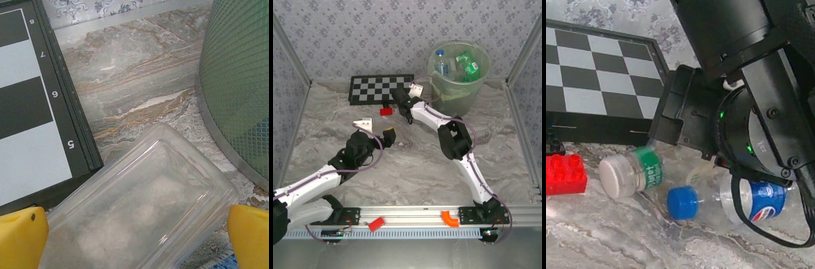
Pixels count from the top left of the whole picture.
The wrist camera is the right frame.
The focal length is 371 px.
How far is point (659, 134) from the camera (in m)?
0.30
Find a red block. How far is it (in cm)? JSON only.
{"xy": [549, 173], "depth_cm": 32.6}
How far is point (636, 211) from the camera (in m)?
0.36
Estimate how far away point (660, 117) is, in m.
0.30
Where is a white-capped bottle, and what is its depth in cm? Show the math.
Location: (631, 171)
Edges: (601, 181), (662, 164)
Size in pixels = √((662 - 601)² + (181 - 164)²) = 63 px
Physical size ≈ 5.9 cm
Distance from the camera = focal length × physical size / size in pixels = 371 × 5.9 / 63 = 34.7 cm
